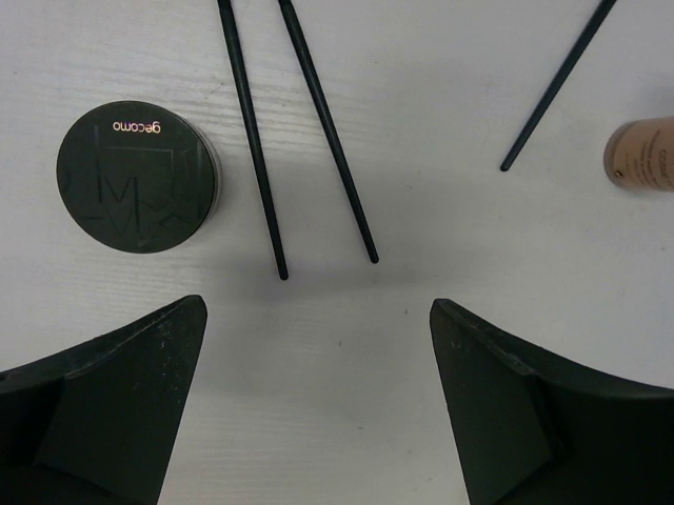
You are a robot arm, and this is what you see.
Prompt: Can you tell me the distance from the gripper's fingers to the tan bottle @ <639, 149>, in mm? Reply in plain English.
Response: The distance from the fingertips to the tan bottle @ <639, 149> is 175 mm.

